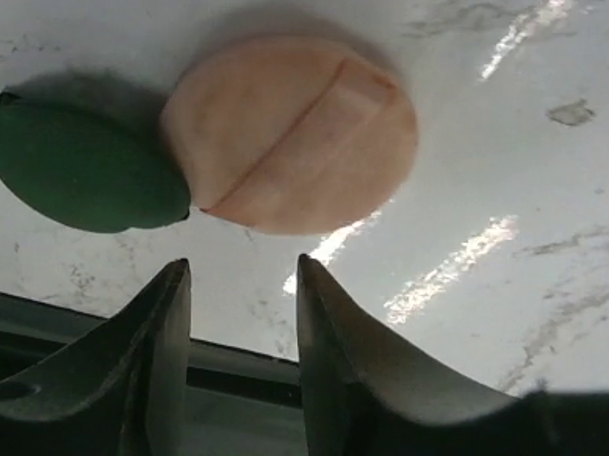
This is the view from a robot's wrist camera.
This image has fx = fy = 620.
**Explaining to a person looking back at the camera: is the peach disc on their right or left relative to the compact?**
left

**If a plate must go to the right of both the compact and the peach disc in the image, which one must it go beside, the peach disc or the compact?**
the peach disc

